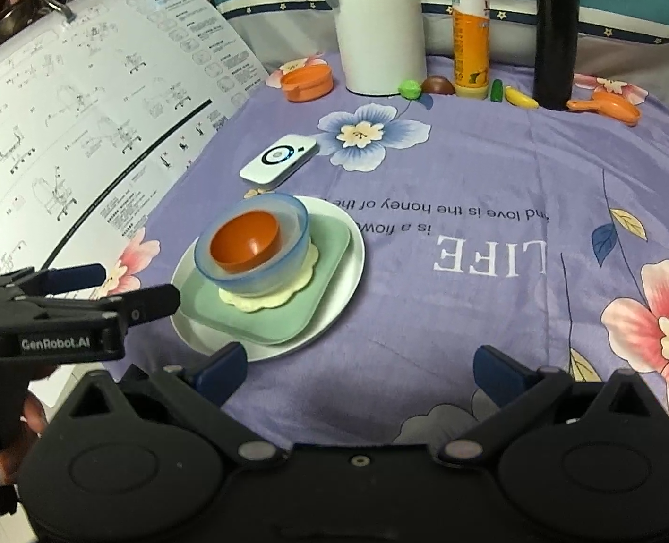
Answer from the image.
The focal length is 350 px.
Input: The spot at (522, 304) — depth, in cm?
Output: Around 25.1 cm
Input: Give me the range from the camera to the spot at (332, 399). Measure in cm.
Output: Around 24.0 cm
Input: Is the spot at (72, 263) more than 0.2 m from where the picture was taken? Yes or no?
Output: Yes
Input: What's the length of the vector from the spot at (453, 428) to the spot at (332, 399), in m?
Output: Around 0.087 m
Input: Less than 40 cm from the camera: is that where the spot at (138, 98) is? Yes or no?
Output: No
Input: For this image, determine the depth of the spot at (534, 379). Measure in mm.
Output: Around 85 mm
